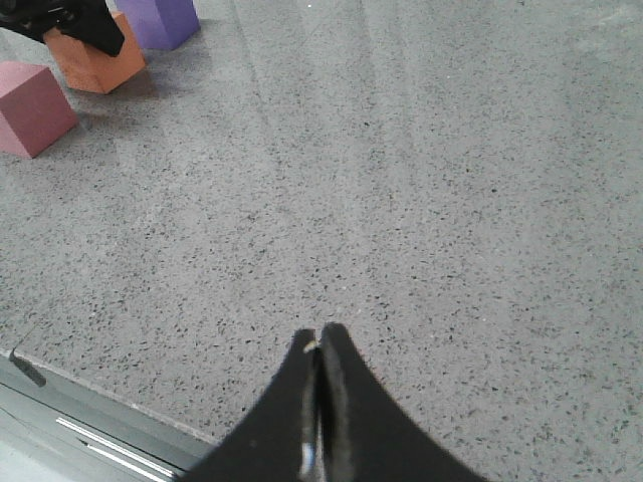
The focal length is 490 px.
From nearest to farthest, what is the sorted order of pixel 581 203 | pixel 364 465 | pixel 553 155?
pixel 364 465 → pixel 581 203 → pixel 553 155

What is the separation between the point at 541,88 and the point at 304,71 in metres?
0.217

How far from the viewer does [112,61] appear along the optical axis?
50.5 centimetres

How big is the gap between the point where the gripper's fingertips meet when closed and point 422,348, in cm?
15.6

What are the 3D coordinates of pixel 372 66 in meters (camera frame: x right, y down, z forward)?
(0.052, -0.157, 0.481)

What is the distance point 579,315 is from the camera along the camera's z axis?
26.1 centimetres

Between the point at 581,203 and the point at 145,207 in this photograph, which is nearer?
the point at 581,203

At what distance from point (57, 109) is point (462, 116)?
359 mm

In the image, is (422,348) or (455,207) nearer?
(422,348)

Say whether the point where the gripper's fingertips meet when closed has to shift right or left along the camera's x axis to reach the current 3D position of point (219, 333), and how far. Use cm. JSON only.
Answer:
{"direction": "left", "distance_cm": 6.0}

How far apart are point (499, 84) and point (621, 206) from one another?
0.163m

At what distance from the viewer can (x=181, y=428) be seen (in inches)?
9.89

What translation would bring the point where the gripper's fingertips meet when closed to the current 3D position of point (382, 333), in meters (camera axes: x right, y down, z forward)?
(0.032, 0.025, 0.154)

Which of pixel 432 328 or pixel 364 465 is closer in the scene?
pixel 364 465

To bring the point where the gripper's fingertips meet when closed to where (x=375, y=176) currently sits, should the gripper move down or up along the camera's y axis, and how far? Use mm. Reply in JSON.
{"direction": "up", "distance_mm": 71}

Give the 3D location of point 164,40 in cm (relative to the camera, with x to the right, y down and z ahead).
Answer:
(-17.4, -21.4, 56.5)

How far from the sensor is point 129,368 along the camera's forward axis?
0.912 feet

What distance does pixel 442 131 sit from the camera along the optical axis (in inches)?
15.41

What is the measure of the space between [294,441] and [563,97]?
0.408 m

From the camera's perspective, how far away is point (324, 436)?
9.7cm

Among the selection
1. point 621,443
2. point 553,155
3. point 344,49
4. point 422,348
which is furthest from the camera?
point 344,49

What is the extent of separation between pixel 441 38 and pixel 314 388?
48.5 cm

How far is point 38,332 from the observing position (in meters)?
0.305

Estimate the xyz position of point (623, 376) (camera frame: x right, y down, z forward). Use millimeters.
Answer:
(144, 69, 236)

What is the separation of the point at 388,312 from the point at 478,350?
0.051 metres

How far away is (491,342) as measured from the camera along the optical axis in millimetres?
257

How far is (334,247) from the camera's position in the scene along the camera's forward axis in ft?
1.051
